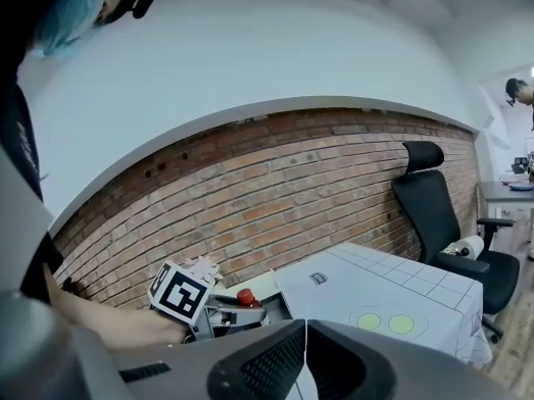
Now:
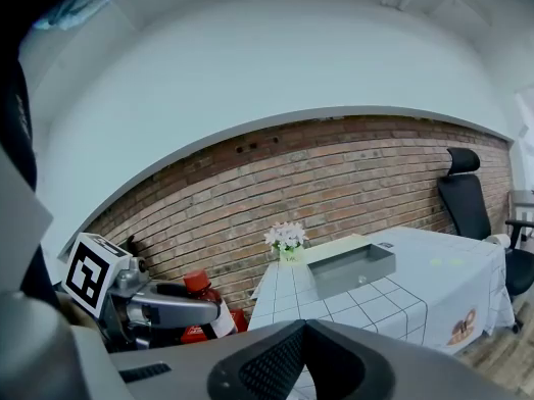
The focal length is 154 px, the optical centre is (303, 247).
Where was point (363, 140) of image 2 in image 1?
[294, 141]
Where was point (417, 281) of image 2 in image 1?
hidden
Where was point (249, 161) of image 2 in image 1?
[158, 186]
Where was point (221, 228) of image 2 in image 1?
[140, 265]
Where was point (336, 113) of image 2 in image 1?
[258, 112]
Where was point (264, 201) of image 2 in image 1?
[177, 231]
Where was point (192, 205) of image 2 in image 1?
[112, 242]
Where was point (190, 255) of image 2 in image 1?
[120, 296]
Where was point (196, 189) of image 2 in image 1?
[113, 224]
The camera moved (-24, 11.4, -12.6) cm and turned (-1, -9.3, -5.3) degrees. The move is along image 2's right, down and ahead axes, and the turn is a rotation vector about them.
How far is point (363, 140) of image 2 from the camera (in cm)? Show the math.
Match in image 1: (294, 141)
Lens distortion: too large to triangulate
Depth: about 74.8 cm
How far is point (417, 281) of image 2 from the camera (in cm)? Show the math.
Match in image 1: hidden, so can't triangulate
Depth: about 33.7 cm
